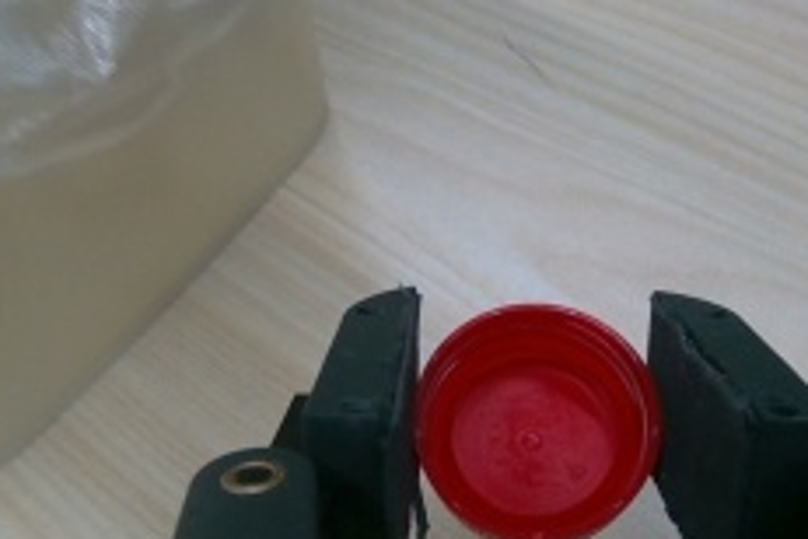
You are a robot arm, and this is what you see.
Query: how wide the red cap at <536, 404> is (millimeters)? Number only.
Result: 29
